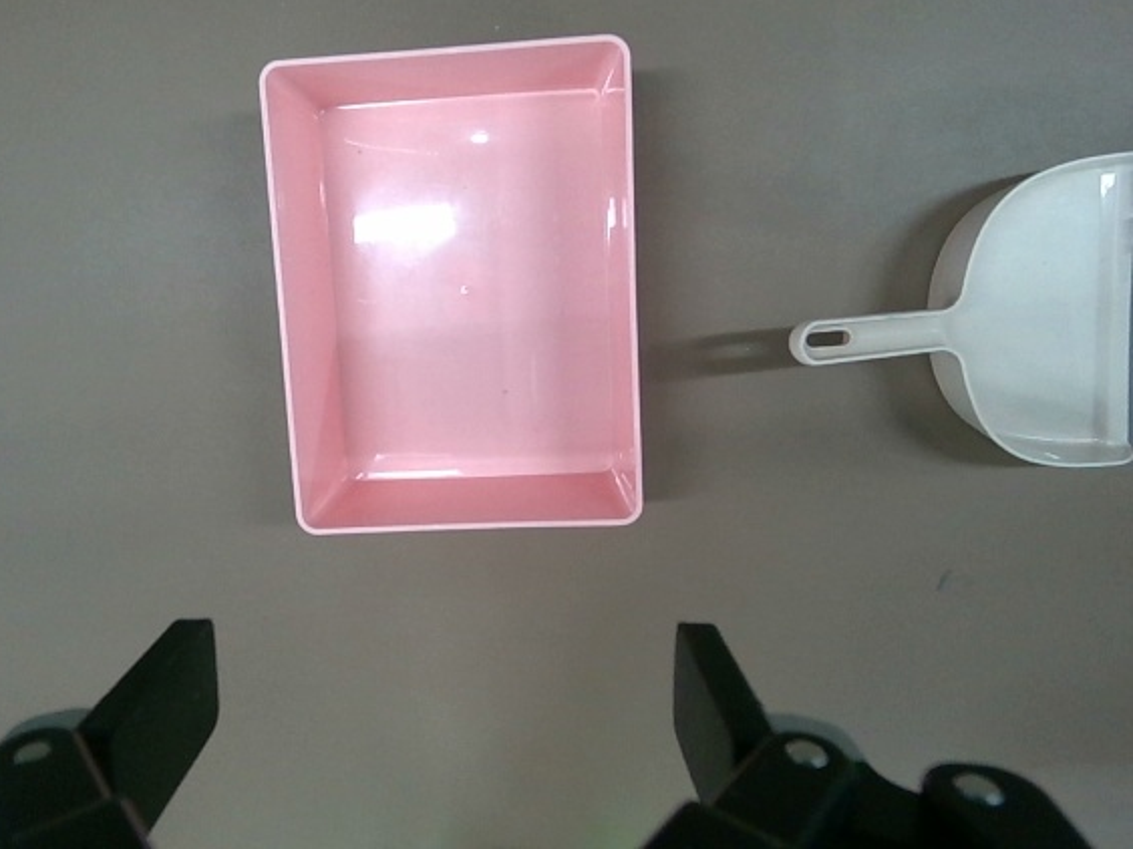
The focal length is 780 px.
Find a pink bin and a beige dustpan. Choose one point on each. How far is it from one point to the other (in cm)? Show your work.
Pink bin: pixel (459, 286), depth: about 61.6 cm
Beige dustpan: pixel (1053, 314), depth: about 59.9 cm
Gap across the image: about 46.1 cm
Depth gap = 61.6 - 59.9 = 1.7 cm
Straight-line distance = sqrt(gap across the image^2 + depth gap^2) = sqrt(46.1^2 + 1.7^2) = 46.1 cm
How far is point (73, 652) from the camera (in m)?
0.675
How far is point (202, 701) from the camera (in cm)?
14.5
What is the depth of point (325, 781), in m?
0.681
